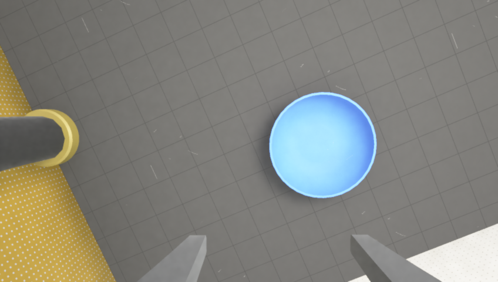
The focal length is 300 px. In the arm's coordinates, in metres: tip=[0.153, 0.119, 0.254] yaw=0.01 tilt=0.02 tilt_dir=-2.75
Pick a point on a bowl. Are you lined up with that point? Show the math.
Bowl: at (322, 144)
Going straight down, the gripper lands at: (264, 150)
Offset right in the picture ≈ 0.090 m
Offset up in the picture ≈ 0.009 m
Picture right, in the arm's axes = (cos(yaw), sin(yaw)) = (cos(0.01), sin(0.01)) = (1.000, 0.010)
Picture up, in the arm's axes = (-sin(yaw), cos(yaw)) = (-0.010, 1.000)
Move = offset right × picture right + offset up × picture up = 0.090 × (1.000, 0.010) + 0.009 × (-0.010, 1.000) = (0.090, 0.010) m
New position = tip + move = (0.153, 0.119) + (0.090, 0.010) = (0.243, 0.129) m
Distance to move = √(0.090² + 0.010²) = 0.091 m
Lined up (within 0.02 m)? 0.091 ≥ 0.02, so no
